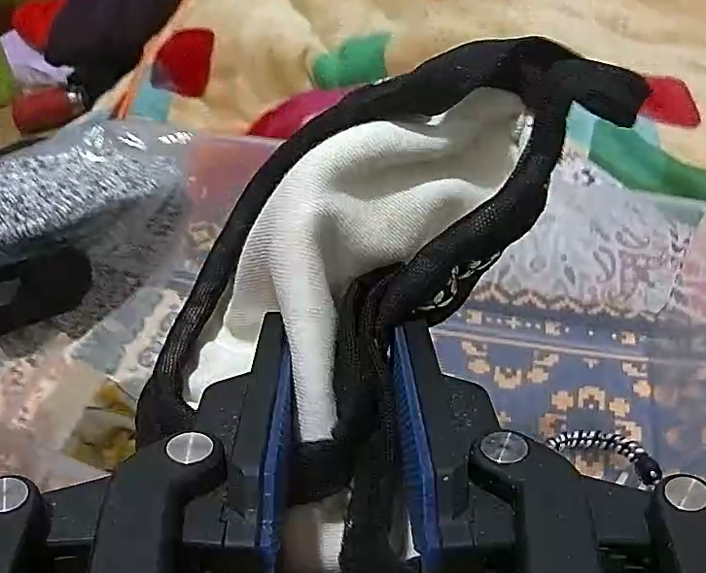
Operator: how far away is the surface at (32, 285) from the surface at (494, 452)
Give it in inches.
Robot: 4.3 inches
Operator: Which one is more in the foreground, the surface at (622, 361) or the surface at (494, 452)?
Robot: The surface at (494, 452)
Operator: Quick one: the surface at (335, 348) or the surface at (94, 202), which is farther out from the camera?
Robot: The surface at (94, 202)
